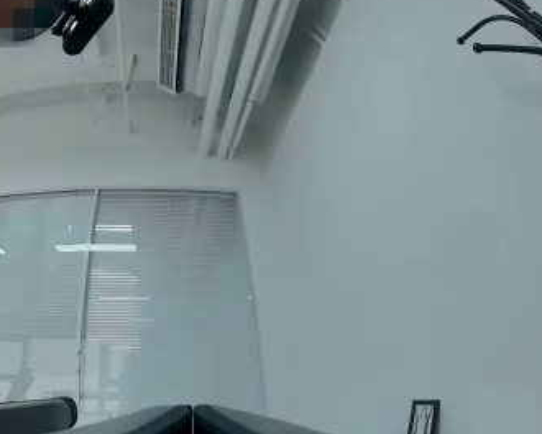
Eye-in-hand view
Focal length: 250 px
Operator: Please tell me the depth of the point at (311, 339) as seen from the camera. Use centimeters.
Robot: 139.6
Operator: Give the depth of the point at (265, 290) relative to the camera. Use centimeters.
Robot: 161.5
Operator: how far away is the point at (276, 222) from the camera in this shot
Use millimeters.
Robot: 1958
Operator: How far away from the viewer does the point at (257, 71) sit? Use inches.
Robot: 63.3
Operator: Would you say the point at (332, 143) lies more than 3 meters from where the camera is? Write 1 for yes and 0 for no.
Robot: 0
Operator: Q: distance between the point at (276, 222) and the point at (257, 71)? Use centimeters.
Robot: 105.5
